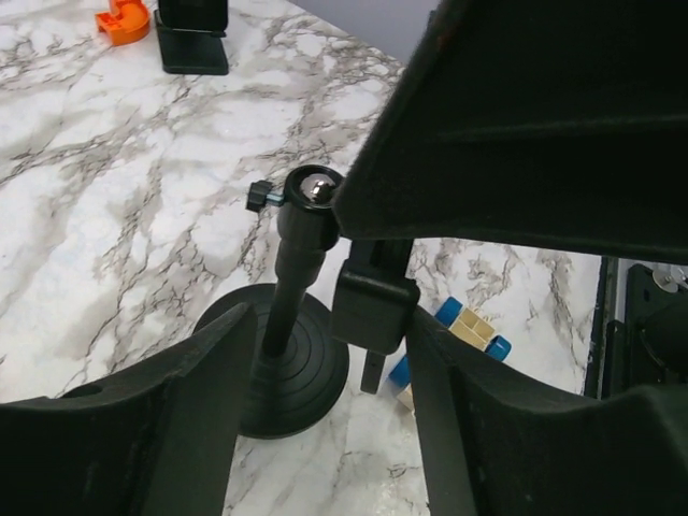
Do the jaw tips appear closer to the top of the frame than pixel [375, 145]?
No.
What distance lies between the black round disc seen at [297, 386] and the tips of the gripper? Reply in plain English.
Straight-line range from the fingertips to the black round disc seen at [297, 386]: 14.9 cm.
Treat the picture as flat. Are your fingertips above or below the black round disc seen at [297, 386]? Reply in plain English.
In the picture, the fingertips are above the black round disc seen at [297, 386].
